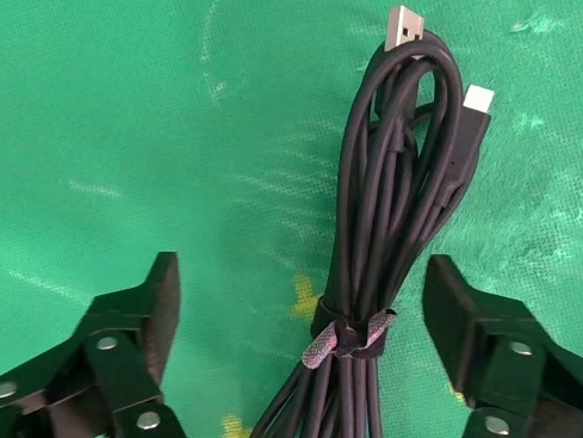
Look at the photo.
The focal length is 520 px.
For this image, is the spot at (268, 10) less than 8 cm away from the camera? No
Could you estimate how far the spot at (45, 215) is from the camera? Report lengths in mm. 189 mm
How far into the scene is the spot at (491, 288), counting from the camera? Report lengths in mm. 182 mm
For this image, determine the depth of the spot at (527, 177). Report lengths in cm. 17.6 cm
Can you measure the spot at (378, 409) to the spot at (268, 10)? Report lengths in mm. 139 mm
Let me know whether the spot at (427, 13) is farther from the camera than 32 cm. No
